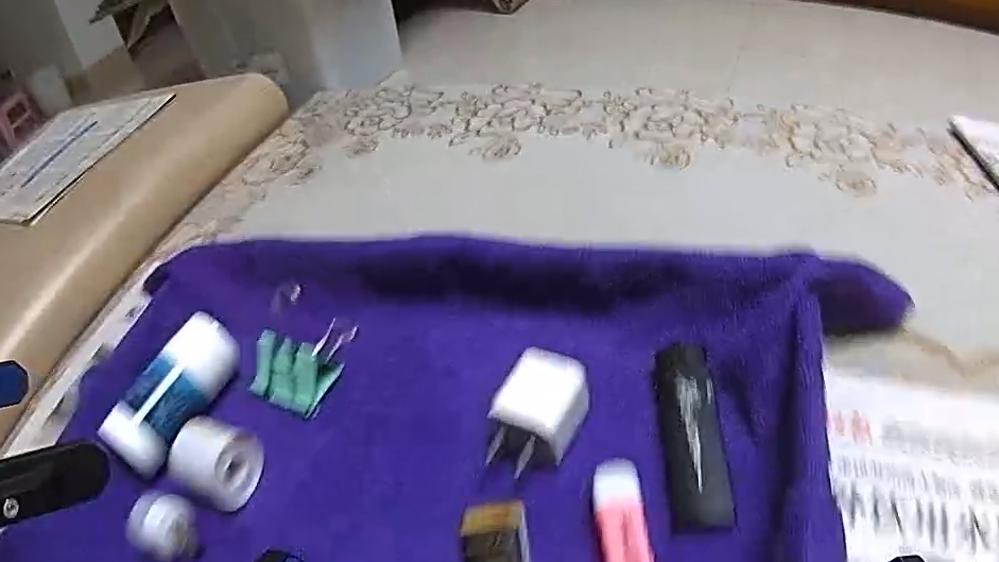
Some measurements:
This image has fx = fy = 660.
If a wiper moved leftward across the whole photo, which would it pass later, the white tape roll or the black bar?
the white tape roll
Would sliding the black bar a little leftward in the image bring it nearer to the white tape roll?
yes
